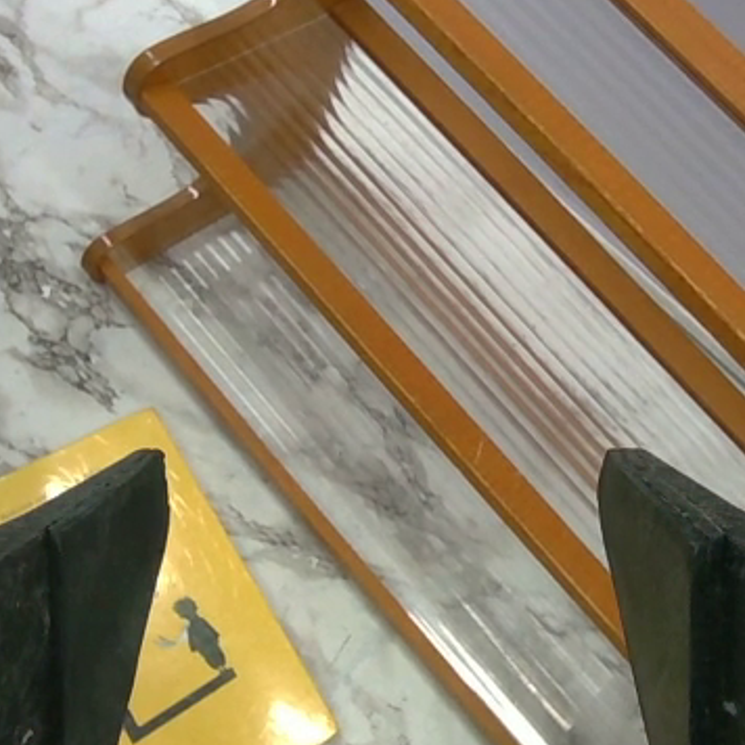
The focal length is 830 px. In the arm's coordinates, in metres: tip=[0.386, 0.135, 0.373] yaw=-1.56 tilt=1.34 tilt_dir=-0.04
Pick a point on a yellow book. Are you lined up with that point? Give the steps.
Yellow book: pixel (231, 708)
Going straight down, the gripper lands at: (245, 664)
Error right in the picture ≈ -0.005 m
Error up in the picture ≈ -0.023 m
Picture right, in the arm's axes = (cos(yaw), sin(yaw)) = (cos(-1.56), sin(-1.56)) = (0.011, -1.000)
Picture up, in the arm's axes = (-sin(yaw), cos(yaw)) = (1.000, 0.011)
Move = error right × picture right + error up × picture up = -0.005 × (0.011, -1.000) + (-0.023) × (1.000, 0.011) = (-0.023, 0.005) m
Goal = tip + move = (0.386, 0.135) + (-0.023, 0.005) = (0.363, 0.140) m
Length of the move = √((-0.023)² + 0.005²) = 0.024 m
Lined up (within 0.02 m)? 0.024 ≥ 0.02, so no
